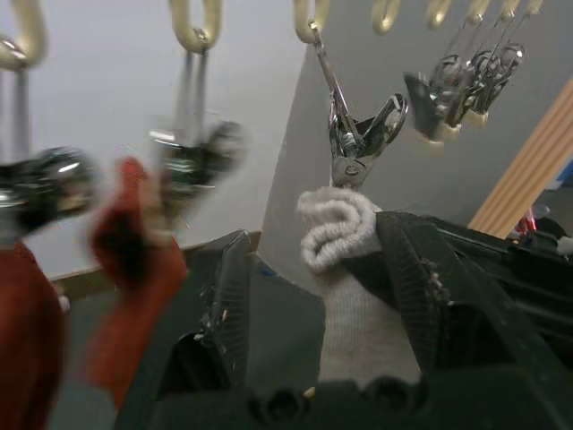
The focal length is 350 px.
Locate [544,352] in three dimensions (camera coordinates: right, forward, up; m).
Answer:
(0.043, 0.061, -0.024)

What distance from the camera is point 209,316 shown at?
0.068m

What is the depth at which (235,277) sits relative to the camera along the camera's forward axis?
3.37 inches

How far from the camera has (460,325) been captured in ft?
0.221

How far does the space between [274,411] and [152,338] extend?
1.11 inches

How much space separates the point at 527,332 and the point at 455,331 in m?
0.012

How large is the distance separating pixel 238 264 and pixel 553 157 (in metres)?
0.365

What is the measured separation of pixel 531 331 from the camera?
64 millimetres

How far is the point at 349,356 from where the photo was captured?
0.117 metres

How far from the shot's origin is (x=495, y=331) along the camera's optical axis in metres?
0.063

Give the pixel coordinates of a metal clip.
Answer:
(354, 144)

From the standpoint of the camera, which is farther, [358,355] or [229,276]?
[358,355]

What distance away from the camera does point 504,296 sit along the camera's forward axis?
2.72 inches

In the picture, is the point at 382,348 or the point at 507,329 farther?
the point at 382,348

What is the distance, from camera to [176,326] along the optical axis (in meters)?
0.068

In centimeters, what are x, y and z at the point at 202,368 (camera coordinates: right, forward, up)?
(-1.7, 6.7, -3.0)

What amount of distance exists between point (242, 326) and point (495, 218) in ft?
1.263

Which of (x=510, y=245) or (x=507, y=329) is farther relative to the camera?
(x=510, y=245)
